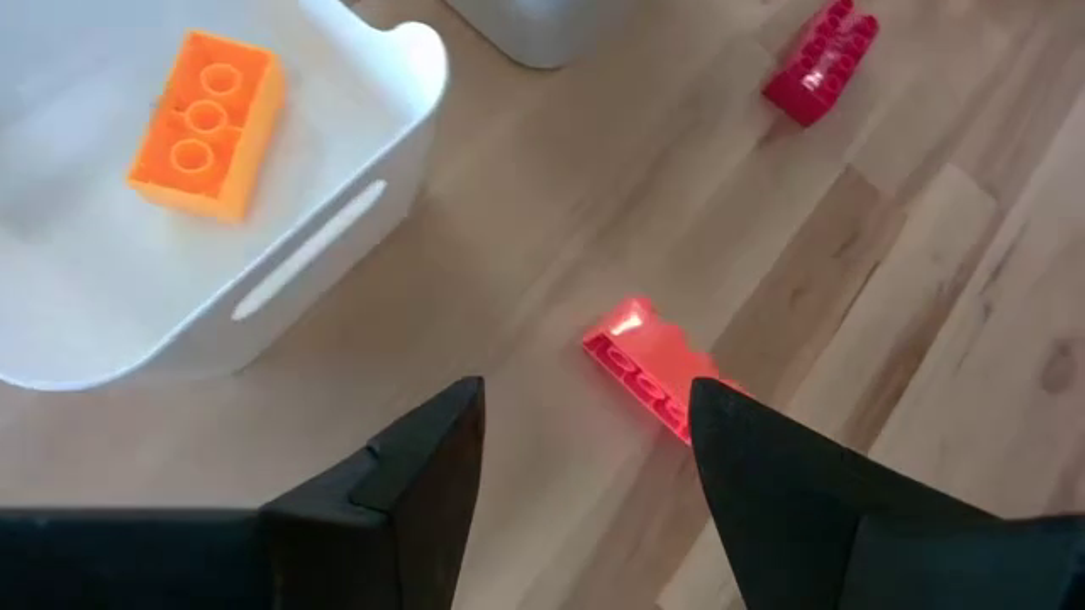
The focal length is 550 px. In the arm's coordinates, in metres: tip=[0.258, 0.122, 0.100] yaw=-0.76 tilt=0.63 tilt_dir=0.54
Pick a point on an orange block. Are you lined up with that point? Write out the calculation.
Orange block: at (204, 122)
Where the gripper would land if lowered vertically: (517, 430)
Error right in the image ≈ -0.122 m
Error up in the image ≈ 0.108 m
Image right, in the arm's axes = (cos(yaw), sin(yaw)) = (cos(-0.76), sin(-0.76)) = (0.725, -0.689)
Image up, in the arm's axes = (-sin(yaw), cos(yaw)) = (0.689, 0.725)
Move = error right × image right + error up × image up = -0.122 × (0.725, -0.689) + 0.108 × (0.689, 0.725) = (-0.014, 0.162) m
Target = tip + move = (0.258, 0.122) + (-0.014, 0.162) = (0.244, 0.284) m
Length of the move = √((-0.014)² + 0.162²) = 0.163 m
Lined up (within 0.02 m)? 0.163 ≥ 0.02, so no
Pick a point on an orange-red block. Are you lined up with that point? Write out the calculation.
Orange-red block: at (653, 365)
Where the gripper would land if lowered vertically: (517, 430)
Error right in the image ≈ 0.047 m
Error up in the image ≈ 0.024 m
Image right, in the arm's axes = (cos(yaw), sin(yaw)) = (cos(-0.76), sin(-0.76)) = (0.725, -0.689)
Image up, in the arm's axes = (-sin(yaw), cos(yaw)) = (0.689, 0.725)
Move = error right × image right + error up × image up = 0.047 × (0.725, -0.689) + 0.024 × (0.689, 0.725) = (0.051, -0.015) m
Target = tip + move = (0.258, 0.122) + (0.051, -0.015) = (0.309, 0.107) m
Length of the move = √(0.051² + (-0.015)²) = 0.053 m
Lined up (within 0.02 m)? 0.053 ≥ 0.02, so no
